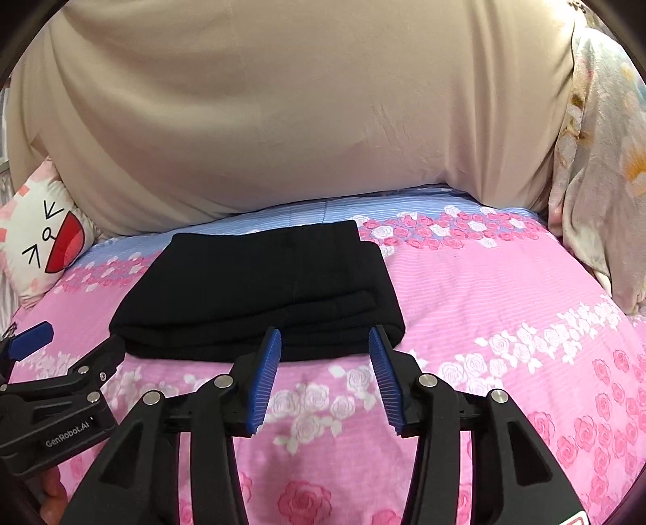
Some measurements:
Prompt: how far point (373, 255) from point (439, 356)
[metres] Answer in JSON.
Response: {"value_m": 0.128}

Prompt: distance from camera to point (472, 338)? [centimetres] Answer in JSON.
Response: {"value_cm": 20.9}

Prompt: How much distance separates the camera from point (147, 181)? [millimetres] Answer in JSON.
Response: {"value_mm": 368}

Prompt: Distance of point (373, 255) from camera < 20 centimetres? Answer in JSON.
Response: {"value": false}

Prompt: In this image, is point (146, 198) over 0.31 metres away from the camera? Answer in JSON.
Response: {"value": true}

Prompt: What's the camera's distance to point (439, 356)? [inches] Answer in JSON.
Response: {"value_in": 7.9}

